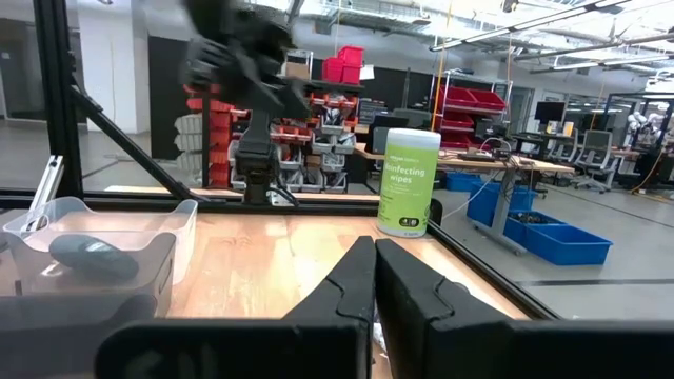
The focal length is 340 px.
Q: Tell me if the green canister would slide into a 4 centimetres opening without touching the sides.
A: no
Q: What size is the green canister along its longest edge? Roughly is fine.
A: about 21 centimetres
Q: What's the distance to the green canister from the camera position? Roughly is fine.
A: about 68 centimetres
